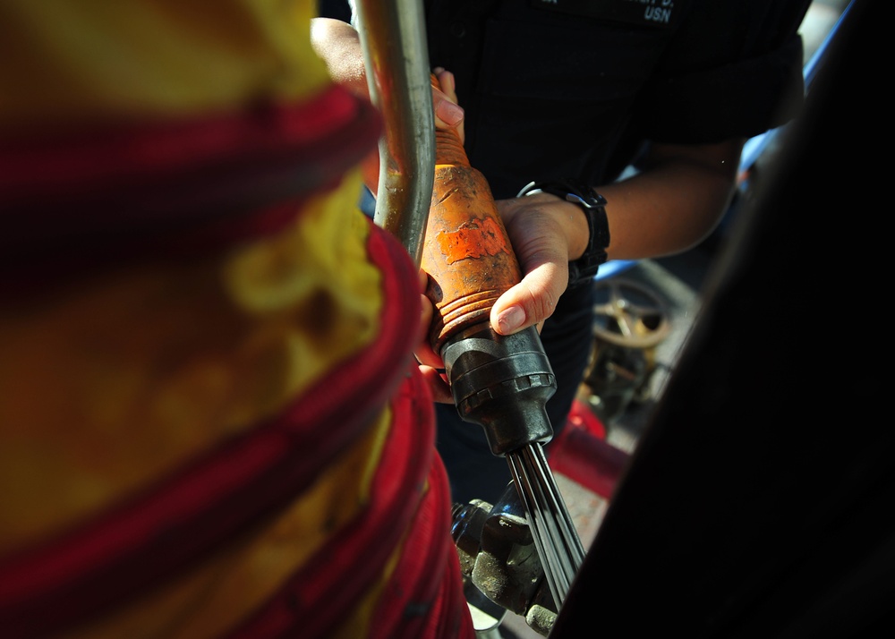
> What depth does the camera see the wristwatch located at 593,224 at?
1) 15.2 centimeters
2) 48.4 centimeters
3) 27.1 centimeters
2
